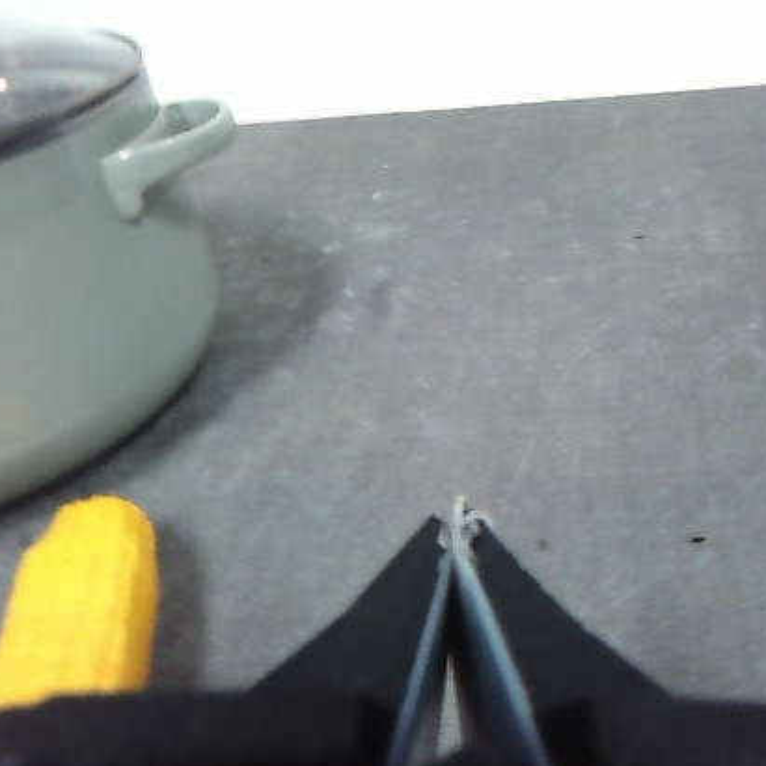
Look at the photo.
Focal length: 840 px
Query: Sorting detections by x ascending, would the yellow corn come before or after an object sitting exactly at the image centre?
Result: before
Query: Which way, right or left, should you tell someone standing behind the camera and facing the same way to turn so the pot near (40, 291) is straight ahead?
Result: left
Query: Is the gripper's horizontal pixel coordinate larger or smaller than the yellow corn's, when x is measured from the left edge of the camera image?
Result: larger
